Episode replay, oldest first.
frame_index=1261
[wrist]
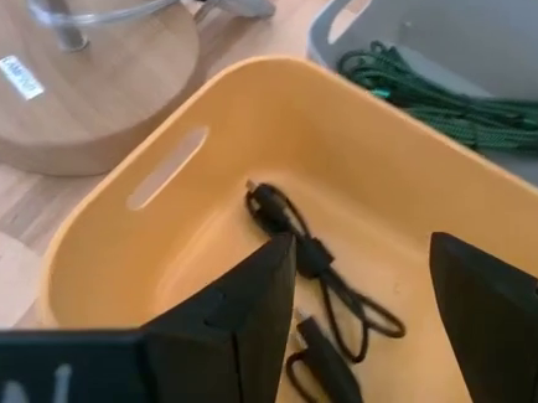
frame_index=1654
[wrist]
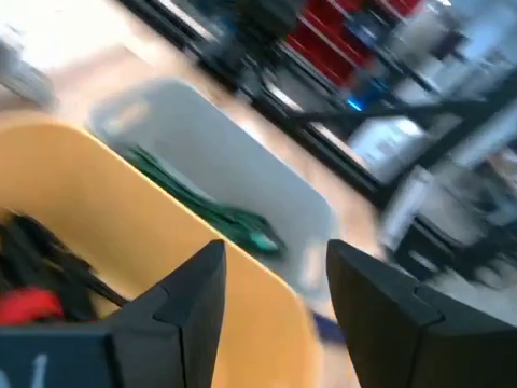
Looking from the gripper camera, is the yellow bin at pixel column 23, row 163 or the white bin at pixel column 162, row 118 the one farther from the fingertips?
The white bin
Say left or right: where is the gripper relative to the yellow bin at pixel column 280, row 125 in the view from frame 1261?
Right
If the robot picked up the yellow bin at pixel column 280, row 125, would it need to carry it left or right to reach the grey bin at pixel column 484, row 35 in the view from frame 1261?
Right
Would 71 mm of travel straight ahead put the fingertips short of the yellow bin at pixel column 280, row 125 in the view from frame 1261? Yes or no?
Yes
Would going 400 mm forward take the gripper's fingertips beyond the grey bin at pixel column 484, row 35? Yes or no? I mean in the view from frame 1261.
Yes
